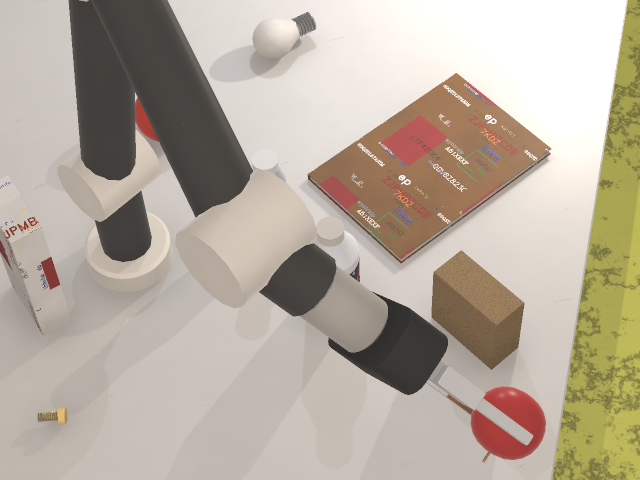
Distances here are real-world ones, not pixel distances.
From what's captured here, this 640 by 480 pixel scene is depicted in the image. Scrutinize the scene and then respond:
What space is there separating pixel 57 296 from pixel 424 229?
425 millimetres

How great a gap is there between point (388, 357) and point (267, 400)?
44.4 centimetres

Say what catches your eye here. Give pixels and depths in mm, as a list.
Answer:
- book (428,166): 1724 mm
- bolt (54,416): 1538 mm

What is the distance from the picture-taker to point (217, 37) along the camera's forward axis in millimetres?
1877

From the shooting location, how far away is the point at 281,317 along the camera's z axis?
1618 mm

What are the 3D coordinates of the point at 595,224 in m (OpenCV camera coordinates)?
(0.463, -0.026, 2.428)

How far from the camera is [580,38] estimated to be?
185.2 cm

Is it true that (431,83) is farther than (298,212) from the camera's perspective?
Yes

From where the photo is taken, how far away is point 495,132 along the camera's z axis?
1.752m

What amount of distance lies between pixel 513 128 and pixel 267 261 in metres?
0.733

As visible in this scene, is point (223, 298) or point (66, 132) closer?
point (223, 298)

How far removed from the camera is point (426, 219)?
1.678m

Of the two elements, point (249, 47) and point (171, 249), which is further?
point (249, 47)

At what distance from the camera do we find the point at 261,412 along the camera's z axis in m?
1.547

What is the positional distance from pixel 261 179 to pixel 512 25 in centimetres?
84.9

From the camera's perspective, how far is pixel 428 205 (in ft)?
5.544

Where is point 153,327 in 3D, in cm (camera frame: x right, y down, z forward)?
(-18.6, 9.8, 161.6)

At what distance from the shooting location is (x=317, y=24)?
1.884m
